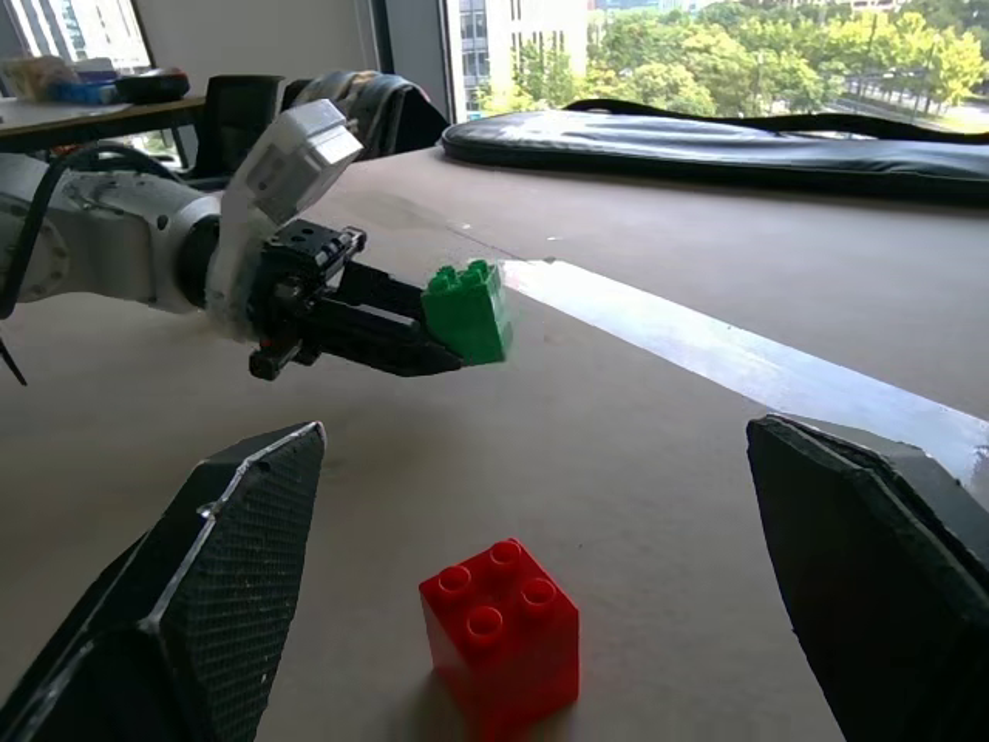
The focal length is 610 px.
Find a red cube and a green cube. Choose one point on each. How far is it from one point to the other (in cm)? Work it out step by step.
Red cube: at (502, 626), depth: about 14.7 cm
Green cube: at (461, 302), depth: about 25.8 cm
Gap in the image plane: about 9.2 cm
Depth gap = 25.8 - 14.7 = 11.1 cm
Total distance = sqrt(gap in the image plane^2 + depth gap^2) = sqrt(9.2^2 + 11.1^2) = 14.4 cm
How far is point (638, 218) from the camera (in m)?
0.506
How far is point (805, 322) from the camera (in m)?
0.333
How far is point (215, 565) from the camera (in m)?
0.066
